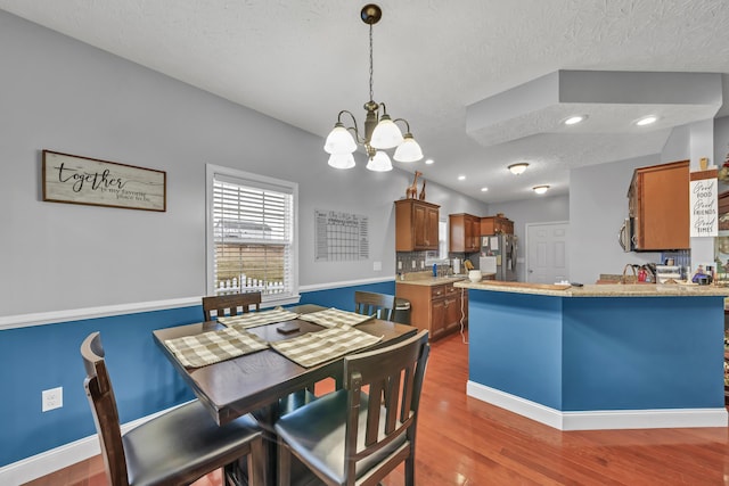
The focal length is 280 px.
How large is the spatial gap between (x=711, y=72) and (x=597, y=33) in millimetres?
1207

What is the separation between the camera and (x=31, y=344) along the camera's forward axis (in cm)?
165

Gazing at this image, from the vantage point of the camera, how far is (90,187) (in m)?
1.85

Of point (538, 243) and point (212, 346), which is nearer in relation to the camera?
point (212, 346)

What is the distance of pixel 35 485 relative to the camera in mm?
1603

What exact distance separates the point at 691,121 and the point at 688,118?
122mm

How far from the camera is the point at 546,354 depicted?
215cm

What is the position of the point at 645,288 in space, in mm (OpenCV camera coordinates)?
(2080, 338, 2098)

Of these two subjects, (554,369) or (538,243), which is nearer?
(554,369)

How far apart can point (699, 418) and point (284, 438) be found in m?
2.91

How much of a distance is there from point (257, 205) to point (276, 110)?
92 centimetres

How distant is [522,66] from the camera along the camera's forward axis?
207cm

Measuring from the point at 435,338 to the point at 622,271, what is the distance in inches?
115

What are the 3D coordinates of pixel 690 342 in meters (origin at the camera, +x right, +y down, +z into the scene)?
(2.35, 0.71, 2.04)

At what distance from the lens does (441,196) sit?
18.6ft

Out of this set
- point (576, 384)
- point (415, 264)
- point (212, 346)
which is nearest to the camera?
point (212, 346)

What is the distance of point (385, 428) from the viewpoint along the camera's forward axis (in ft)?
3.73

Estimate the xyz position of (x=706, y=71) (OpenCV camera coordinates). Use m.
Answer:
(2.53, -1.27, 2.10)

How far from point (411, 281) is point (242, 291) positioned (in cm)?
248

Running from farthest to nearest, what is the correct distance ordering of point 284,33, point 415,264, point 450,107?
point 415,264, point 450,107, point 284,33

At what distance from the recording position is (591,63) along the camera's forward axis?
6.69 feet

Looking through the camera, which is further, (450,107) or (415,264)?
(415,264)

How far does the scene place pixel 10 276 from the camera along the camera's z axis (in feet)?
5.25
